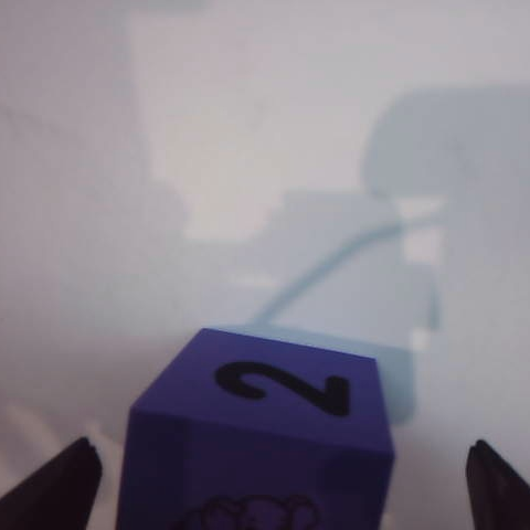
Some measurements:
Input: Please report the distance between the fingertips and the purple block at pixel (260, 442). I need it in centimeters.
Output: 0.6 cm.
